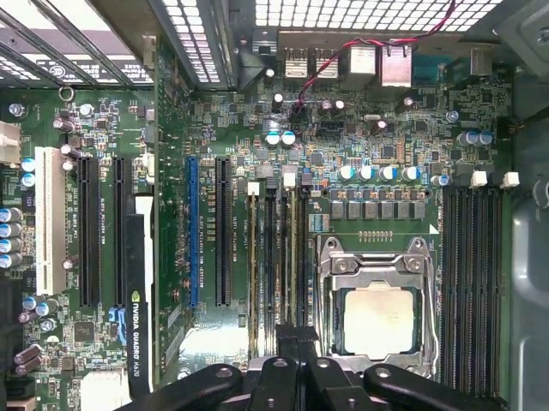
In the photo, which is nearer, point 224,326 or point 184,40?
point 184,40

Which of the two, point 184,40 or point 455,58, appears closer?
point 184,40

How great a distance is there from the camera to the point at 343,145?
0.214 meters

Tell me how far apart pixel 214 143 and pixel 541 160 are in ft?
0.642

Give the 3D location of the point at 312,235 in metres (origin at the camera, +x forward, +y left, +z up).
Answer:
(0.214, -0.025, -0.015)

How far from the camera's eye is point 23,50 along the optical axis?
0.523ft

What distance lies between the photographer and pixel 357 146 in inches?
8.45

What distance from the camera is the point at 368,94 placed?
0.209 meters

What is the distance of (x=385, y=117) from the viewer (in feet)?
0.705

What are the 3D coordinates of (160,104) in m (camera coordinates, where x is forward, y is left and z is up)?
(0.142, 0.047, 0.044)

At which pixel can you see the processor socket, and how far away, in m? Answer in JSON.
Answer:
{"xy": [373, 317], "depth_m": 0.209}

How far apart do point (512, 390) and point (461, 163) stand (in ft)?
0.491

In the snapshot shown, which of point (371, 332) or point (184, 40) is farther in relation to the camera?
point (371, 332)

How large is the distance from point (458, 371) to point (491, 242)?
85 millimetres

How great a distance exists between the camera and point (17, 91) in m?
0.204

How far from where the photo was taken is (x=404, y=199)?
0.216 m

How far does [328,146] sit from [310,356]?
133 millimetres

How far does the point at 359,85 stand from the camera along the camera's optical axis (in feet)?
0.667
